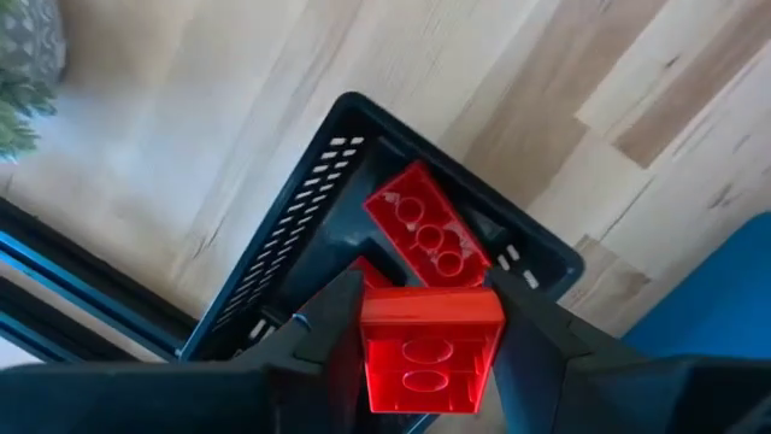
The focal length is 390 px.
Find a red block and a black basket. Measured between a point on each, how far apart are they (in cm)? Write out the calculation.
Red block: pixel (430, 350), depth ≈ 9.3 cm
Black basket: pixel (289, 261), depth ≈ 21.7 cm
Gap in the image plane ≈ 6.5 cm
Depth gap = 21.7 − 9.3 = 12.4 cm
Straight-line distance = √(gap in the image plane² + depth gap²) = √(6.5² + 12.4²) = 14.0 cm
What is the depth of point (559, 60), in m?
0.18
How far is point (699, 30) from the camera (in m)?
0.17
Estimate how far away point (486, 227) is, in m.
0.20
